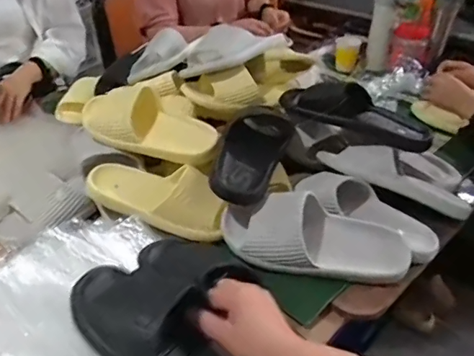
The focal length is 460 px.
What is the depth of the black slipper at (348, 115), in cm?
81.5
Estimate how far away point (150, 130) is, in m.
0.73
